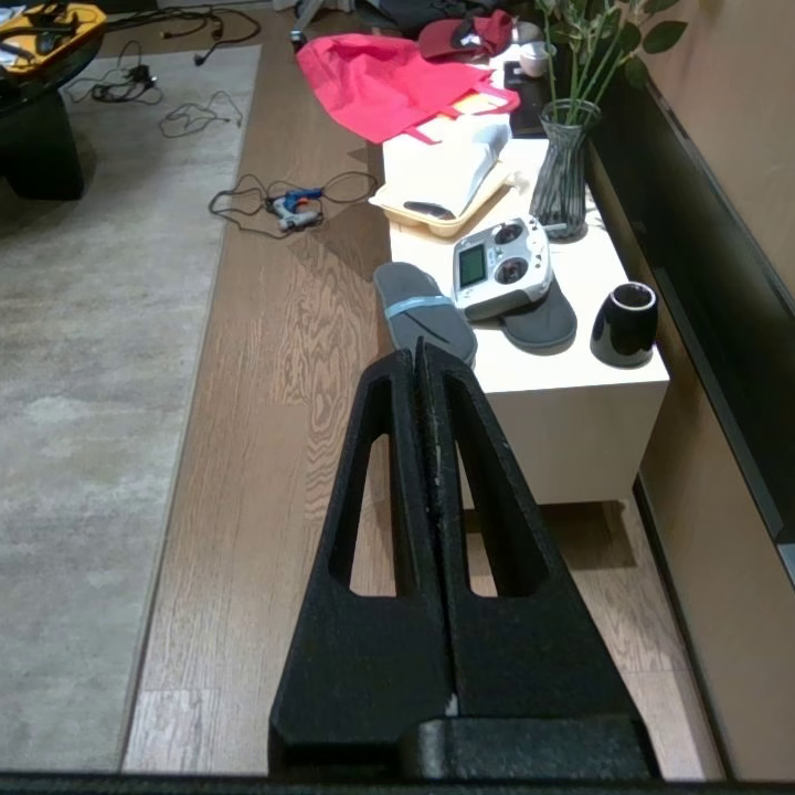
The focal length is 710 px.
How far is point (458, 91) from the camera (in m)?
1.64
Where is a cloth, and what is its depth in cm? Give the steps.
Pixel: (382, 89)
Opposite edges: (313, 88), (498, 88)
Apparent size = 498 - 313 = 185 px
Actual size: about 42.8 cm
Depth = focal length * actual size / apparent size = 710 * 42.8 / 185 = 164.3 cm
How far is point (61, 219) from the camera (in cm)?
215.8
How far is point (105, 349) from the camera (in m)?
1.74
